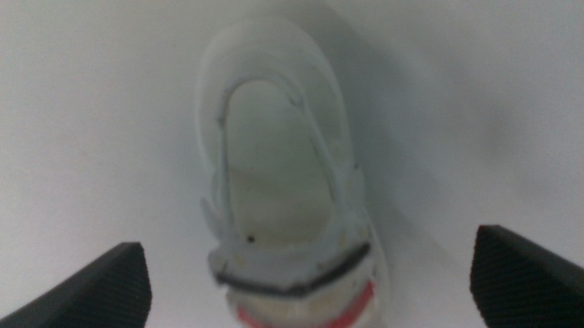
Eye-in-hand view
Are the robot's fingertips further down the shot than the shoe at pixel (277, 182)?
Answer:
yes
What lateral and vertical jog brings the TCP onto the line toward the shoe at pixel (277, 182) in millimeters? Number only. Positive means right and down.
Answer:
[-10, -9]
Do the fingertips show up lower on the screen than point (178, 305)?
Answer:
no
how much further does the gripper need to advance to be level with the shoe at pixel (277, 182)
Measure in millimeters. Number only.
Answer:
38
